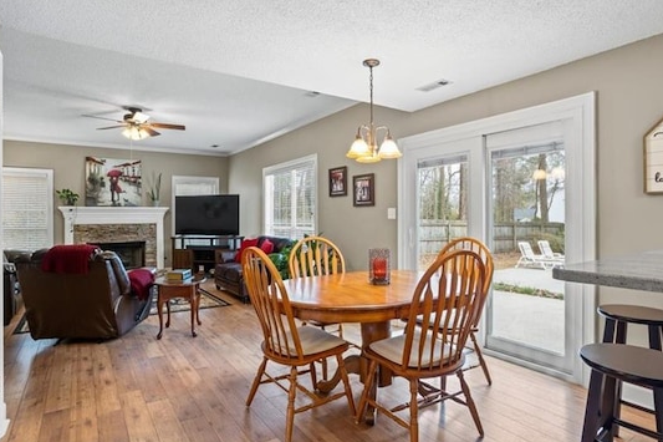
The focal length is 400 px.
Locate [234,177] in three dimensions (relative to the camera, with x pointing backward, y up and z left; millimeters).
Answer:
(-8484, 934, 2076)

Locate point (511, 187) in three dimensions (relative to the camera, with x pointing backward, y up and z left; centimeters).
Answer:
(-331, 28, -148)

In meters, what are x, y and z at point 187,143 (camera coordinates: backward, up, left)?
(-7.60, 1.48, 2.77)

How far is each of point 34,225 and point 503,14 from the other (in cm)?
788

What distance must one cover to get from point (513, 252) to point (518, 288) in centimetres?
30

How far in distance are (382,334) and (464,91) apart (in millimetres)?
2221

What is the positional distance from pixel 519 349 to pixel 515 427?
3.77 feet

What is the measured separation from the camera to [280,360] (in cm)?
218

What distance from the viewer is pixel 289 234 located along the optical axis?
6.50 metres

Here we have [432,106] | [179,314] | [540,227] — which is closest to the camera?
[540,227]

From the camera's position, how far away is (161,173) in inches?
316

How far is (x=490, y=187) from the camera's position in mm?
3454

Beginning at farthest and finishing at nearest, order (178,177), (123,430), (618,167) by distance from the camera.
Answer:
(178,177)
(618,167)
(123,430)

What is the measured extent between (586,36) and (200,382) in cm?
340

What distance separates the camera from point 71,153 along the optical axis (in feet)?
23.7

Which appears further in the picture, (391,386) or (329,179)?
(329,179)

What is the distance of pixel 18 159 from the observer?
6.81 metres

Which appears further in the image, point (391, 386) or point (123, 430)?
point (391, 386)

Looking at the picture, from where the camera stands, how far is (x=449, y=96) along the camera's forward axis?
11.8 ft

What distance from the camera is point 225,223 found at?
7378 millimetres

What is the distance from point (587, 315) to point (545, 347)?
47cm

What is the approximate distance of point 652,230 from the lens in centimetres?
249

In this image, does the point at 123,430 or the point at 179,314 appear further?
the point at 179,314
